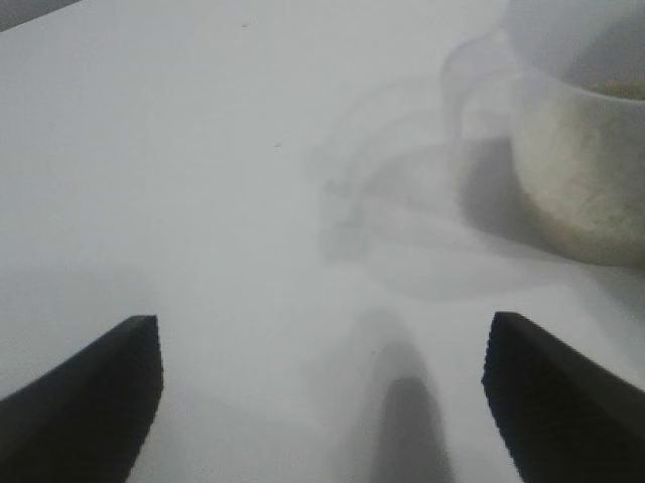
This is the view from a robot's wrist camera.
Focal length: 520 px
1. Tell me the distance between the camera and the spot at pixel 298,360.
6.6 in
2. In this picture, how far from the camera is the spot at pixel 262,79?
9.8 in
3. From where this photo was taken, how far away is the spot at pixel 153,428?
6.8 in
